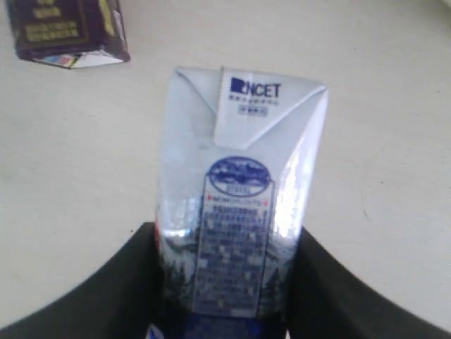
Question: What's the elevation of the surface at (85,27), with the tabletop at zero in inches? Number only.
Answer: 2.0

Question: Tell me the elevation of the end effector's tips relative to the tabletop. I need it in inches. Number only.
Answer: 2.9

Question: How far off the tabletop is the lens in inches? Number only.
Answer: 7.4

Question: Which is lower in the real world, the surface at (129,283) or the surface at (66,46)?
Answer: surface at (66,46)

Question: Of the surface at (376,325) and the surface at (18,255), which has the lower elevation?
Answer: surface at (18,255)

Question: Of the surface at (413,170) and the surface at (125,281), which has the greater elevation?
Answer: surface at (125,281)

